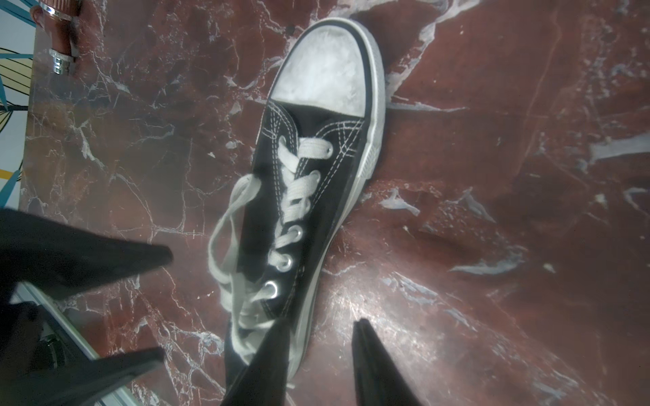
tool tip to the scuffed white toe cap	12.2 cm.
